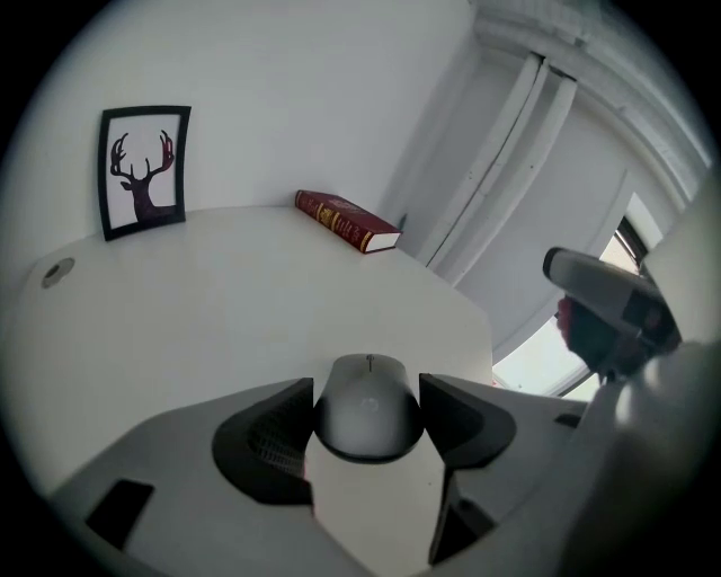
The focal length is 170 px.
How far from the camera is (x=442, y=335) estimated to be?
0.826 feet

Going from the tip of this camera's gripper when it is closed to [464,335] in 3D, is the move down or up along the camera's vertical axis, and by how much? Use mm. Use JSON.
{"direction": "down", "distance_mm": 28}

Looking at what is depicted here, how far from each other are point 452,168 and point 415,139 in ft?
1.02

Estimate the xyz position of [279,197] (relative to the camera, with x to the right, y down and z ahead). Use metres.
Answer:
(-0.218, -0.244, 0.389)

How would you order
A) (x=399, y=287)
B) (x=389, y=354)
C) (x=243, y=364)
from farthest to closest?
(x=399, y=287)
(x=389, y=354)
(x=243, y=364)

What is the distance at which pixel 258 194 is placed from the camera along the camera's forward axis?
1.106 feet

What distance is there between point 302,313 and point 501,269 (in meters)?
0.99

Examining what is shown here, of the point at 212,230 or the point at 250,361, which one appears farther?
the point at 212,230

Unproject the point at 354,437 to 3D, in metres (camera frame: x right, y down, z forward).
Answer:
(-0.004, 0.066, 0.062)

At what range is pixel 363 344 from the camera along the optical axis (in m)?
0.18

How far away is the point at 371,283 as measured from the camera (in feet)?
0.93

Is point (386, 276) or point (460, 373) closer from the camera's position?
point (460, 373)

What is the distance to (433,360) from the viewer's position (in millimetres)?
202

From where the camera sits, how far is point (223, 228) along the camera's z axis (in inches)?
9.37

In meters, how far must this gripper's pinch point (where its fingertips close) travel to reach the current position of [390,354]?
0.08

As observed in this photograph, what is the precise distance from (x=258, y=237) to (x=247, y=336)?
19.7 cm

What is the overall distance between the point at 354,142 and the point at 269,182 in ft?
0.96

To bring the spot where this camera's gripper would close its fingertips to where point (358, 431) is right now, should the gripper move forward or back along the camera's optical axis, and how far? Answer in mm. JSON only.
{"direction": "back", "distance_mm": 46}

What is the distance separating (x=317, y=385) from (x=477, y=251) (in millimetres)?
854

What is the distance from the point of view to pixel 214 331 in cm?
12.2

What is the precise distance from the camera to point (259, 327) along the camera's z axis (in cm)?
14.7

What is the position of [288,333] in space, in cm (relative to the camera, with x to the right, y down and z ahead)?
(-7.3, 4.2, 15.7)

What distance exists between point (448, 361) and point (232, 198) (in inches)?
20.22

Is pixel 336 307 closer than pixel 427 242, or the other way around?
pixel 336 307

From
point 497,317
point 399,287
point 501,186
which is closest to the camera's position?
point 399,287

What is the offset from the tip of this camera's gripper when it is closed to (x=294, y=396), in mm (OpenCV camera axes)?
(-41, -3, -40)

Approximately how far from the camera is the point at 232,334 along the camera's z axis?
0.426 feet
